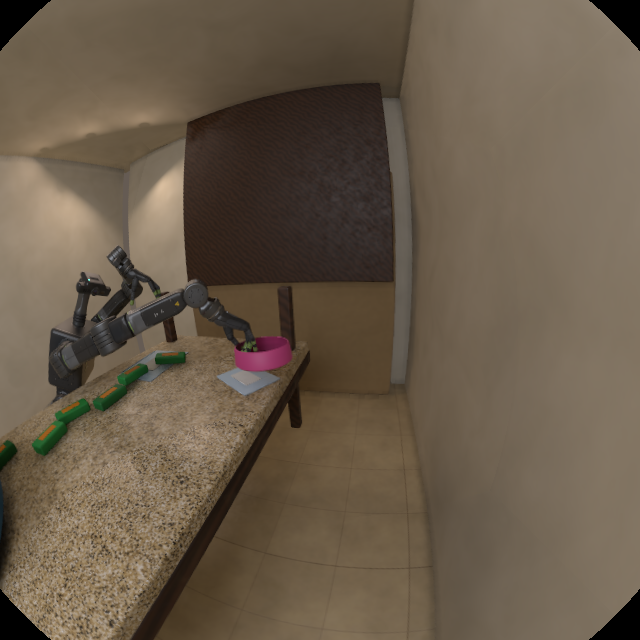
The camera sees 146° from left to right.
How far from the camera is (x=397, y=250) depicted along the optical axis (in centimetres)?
182.6

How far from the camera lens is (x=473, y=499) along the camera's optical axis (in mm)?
502

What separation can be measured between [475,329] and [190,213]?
2.155 meters

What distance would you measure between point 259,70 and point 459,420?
227.2 centimetres

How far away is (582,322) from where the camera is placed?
234 mm

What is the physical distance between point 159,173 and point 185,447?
2.784 m

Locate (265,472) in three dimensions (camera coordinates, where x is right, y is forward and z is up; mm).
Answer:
(-305, 1210, -853)

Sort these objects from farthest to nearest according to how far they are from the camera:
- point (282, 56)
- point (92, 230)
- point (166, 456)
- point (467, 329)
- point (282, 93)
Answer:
point (92, 230)
point (282, 93)
point (282, 56)
point (467, 329)
point (166, 456)

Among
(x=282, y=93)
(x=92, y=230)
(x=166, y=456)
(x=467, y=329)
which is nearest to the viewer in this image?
(x=166, y=456)

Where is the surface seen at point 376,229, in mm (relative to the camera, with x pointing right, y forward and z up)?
(382, 1602, 612)

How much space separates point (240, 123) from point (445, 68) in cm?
163.7

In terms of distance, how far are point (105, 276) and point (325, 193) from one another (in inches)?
102.68

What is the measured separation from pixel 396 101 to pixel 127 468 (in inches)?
102.69

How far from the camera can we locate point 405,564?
24.85 inches

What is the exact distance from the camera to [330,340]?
6.265ft

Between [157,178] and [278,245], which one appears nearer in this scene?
[278,245]

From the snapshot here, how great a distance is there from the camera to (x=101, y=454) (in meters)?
0.374

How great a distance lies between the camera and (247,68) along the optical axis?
1.033 meters

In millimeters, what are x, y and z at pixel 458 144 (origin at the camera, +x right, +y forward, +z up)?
(488, 642, 618)

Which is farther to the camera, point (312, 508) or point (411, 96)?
point (411, 96)

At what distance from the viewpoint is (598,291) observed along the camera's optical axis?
19.6cm

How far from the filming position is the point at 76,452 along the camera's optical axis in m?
0.349
